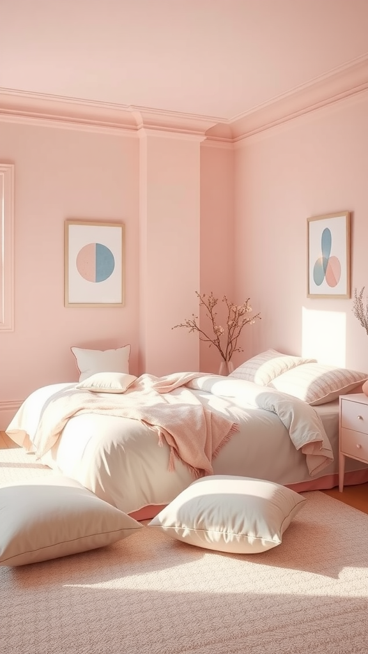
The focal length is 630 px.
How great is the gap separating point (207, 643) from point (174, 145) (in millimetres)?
4532

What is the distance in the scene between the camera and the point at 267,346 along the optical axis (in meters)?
5.75

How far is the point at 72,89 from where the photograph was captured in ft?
15.9

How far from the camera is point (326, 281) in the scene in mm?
4875

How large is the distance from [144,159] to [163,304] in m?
1.33

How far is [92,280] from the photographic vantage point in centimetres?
568

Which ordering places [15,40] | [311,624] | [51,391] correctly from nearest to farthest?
[311,624], [15,40], [51,391]

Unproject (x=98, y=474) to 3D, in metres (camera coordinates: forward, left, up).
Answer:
(3.24, 0.44, -0.76)

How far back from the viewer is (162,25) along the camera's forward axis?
3598mm

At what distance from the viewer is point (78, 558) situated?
2.86 m

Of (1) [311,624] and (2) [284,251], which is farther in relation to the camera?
(2) [284,251]

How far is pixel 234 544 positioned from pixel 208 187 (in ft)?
13.3

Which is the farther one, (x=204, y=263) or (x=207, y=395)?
(x=204, y=263)

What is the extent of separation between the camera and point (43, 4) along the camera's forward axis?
3354 mm

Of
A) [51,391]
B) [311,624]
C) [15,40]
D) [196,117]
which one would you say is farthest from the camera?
[196,117]

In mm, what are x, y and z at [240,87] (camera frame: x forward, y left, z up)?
(4746, -428, 1815)

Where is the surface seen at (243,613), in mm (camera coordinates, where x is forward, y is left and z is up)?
(2373, -224, -1084)

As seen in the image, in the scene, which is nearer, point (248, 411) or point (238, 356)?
point (248, 411)

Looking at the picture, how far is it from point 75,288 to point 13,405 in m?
1.16

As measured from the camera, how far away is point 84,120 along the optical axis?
554 cm

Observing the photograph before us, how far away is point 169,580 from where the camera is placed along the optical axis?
266 cm

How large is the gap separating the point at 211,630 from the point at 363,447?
179cm

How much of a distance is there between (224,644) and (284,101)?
4322 millimetres
